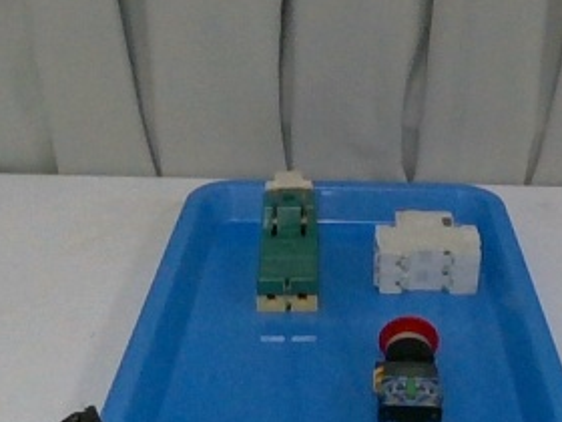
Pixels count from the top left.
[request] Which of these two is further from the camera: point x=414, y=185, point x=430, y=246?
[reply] point x=414, y=185
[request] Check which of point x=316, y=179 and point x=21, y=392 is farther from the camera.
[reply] point x=316, y=179
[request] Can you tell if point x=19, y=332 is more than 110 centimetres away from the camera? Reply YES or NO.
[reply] NO
